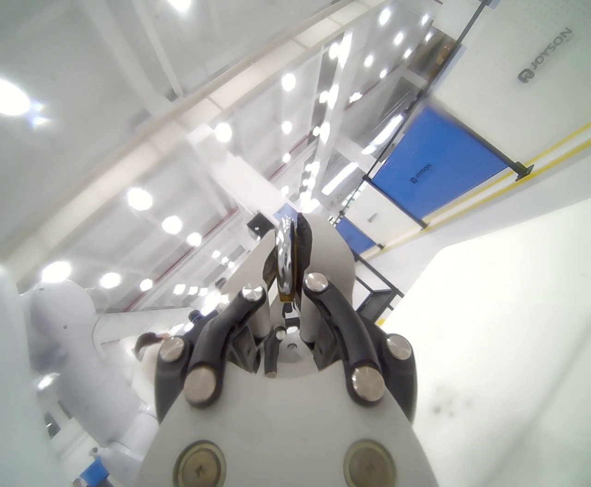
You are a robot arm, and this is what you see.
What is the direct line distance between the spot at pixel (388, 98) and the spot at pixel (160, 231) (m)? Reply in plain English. Looks like 6.07 m.
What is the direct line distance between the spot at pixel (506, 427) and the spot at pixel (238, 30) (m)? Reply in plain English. Looks like 3.61 m.
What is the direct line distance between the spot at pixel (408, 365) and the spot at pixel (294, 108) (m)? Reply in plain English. Looks like 4.80 m.
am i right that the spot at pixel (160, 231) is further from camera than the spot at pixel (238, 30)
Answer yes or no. Yes.
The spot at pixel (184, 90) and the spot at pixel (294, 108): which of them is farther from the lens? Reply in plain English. I'd go with the spot at pixel (294, 108).
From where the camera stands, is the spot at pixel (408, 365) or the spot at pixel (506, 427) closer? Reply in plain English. The spot at pixel (408, 365) is nearer the lens.
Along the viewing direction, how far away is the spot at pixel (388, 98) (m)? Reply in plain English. Maybe 5.49 m.
